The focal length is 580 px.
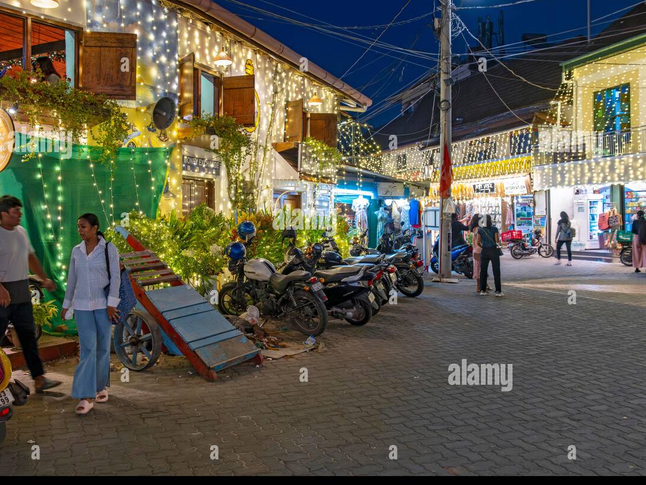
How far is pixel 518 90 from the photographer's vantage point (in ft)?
109

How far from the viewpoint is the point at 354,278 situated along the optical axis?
934 cm

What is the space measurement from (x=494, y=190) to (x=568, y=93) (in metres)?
6.67

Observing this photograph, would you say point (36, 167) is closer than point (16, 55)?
Yes

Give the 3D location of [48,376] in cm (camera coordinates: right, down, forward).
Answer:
(-311, 152, 647)

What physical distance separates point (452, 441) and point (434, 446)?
0.19 metres

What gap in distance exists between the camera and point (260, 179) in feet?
48.2

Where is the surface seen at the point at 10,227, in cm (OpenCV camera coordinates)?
(-314, -15, 575)

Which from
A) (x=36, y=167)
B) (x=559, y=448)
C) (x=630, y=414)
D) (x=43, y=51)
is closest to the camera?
(x=559, y=448)

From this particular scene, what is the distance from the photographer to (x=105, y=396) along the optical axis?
5.62 metres

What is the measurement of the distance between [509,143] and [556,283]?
1703 centimetres

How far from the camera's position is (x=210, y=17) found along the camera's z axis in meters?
11.9

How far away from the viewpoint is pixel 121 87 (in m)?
9.15

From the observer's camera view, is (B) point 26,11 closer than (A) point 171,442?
No

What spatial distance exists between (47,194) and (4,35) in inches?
223

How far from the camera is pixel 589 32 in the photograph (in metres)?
24.2

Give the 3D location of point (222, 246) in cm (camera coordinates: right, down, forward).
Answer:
(-176, 6, 1014)

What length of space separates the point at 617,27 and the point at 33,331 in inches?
1139

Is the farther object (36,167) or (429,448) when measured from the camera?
(36,167)

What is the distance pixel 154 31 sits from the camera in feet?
35.7

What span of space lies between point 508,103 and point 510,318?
25787 mm

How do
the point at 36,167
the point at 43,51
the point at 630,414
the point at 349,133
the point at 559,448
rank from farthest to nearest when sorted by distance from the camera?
the point at 349,133
the point at 43,51
the point at 36,167
the point at 630,414
the point at 559,448

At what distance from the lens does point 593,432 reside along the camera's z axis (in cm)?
486
